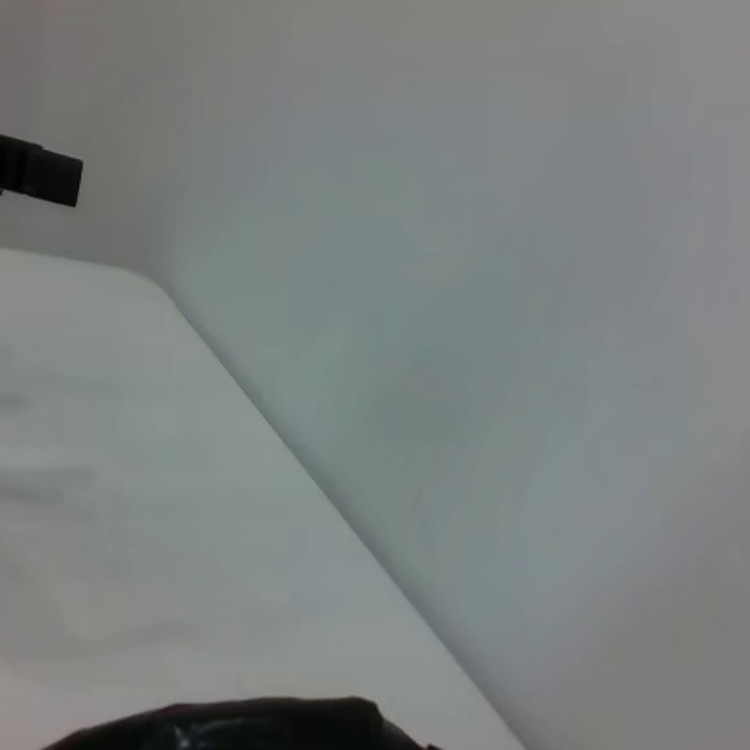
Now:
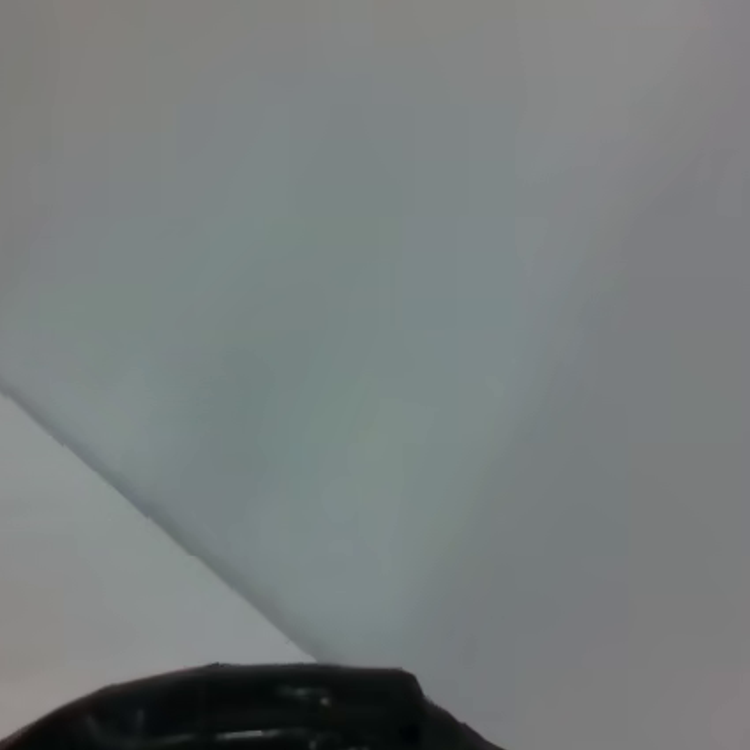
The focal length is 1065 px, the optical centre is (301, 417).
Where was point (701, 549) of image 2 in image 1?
out of view
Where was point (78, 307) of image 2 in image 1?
[290, 264]
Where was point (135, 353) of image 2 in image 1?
[340, 323]
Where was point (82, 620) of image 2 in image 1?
[250, 591]
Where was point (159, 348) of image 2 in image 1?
[366, 323]
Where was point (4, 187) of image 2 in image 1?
[237, 128]
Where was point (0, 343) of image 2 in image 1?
[206, 282]
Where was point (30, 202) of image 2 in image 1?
[261, 147]
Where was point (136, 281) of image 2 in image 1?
[355, 250]
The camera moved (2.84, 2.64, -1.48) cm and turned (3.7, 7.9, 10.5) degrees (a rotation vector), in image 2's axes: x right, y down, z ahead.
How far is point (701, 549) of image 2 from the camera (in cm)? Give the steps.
Match in image 1: out of view, so can't triangulate
Estimated depth ~ 39.7 cm
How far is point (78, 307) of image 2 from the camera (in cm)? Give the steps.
Match in image 1: (290, 264)
Lens distortion: small
Without the rotation = (290, 264) rotated by (-3.7, -7.9, -10.5) degrees = (122, 350)
Parallax in x = 122 - 78 = 44 px
Pixels from centre = 122 - 301 = -179 px
Depth = (focal length * move right - pixels from centre * move ahead) / parallax = (1065 * 2.84 - (-179) * (-1.48)) / 44 = (3024.6 - 264.92) / 44 = 2759.68 / 44 = 62.7 cm
